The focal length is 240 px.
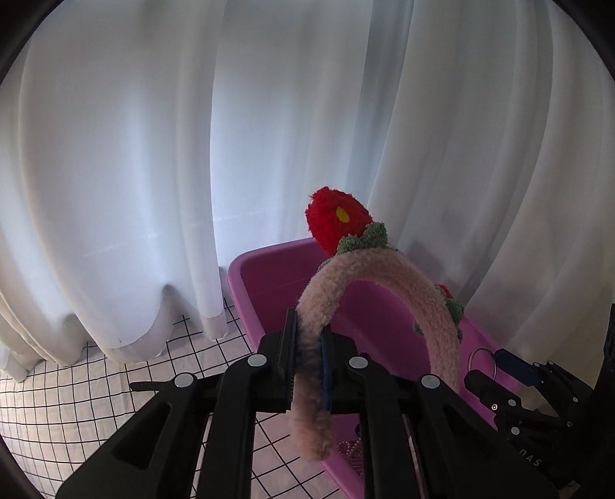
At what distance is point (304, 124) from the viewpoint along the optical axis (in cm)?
27.5

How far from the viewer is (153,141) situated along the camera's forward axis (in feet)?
0.686

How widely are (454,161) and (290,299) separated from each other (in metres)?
0.364

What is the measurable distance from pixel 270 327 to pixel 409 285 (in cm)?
28.6

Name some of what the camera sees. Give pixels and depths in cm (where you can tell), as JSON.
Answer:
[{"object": "black grid", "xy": [96, 388]}, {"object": "fluffy pink headband", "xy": [388, 276], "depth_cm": 13.4}, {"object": "purple bin", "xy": [269, 276], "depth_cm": 31.6}]

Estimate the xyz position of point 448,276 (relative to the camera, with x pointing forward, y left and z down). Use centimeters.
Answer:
(35.0, -23.7, 3.3)

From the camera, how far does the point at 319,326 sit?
0.105 meters

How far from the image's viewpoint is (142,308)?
0.913 feet

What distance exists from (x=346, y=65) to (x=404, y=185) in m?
0.201

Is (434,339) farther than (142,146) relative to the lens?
No

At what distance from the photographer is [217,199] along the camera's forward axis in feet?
0.970

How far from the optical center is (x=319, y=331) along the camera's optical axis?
104mm

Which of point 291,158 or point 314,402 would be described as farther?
point 291,158

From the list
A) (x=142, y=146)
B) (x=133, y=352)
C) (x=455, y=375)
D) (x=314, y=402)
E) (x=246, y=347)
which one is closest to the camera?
(x=314, y=402)

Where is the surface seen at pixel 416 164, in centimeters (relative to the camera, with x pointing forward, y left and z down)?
(31.5, -16.4, -14.0)

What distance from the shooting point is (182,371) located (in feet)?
1.042

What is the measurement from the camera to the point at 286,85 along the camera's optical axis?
240 mm

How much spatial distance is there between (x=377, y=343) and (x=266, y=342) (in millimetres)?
364
